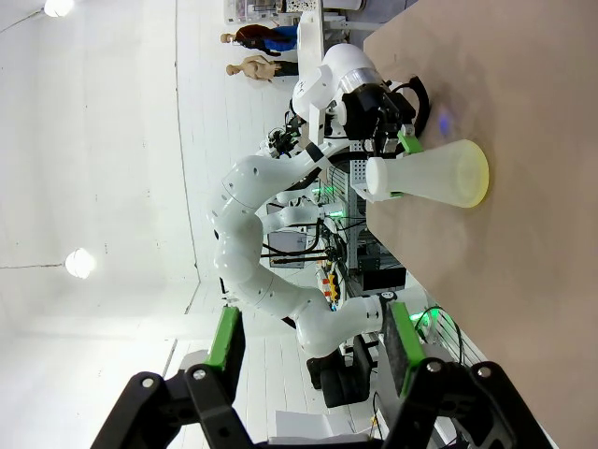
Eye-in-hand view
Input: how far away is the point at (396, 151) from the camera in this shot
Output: 0.53 m
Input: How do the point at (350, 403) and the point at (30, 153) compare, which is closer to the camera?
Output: the point at (350, 403)
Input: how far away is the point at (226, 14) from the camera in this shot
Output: 3.65 m
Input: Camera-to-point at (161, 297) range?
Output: 4.76 m
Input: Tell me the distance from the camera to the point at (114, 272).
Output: 4.75 m
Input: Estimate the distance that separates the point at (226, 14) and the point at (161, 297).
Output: 4.11 m
